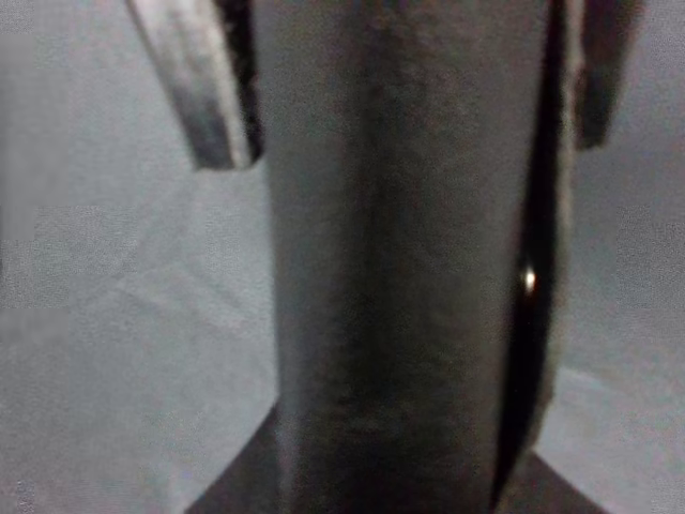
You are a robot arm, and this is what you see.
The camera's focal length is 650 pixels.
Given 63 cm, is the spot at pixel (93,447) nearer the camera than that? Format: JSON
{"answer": true}
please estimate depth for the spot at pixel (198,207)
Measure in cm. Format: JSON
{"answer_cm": 32.8}
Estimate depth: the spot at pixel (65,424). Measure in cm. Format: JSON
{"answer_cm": 32.4}
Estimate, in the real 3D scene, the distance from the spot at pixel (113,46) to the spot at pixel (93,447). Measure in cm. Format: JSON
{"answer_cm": 20.6}
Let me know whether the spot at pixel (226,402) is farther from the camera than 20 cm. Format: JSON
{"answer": true}
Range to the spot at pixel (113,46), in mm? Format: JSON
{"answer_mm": 349}
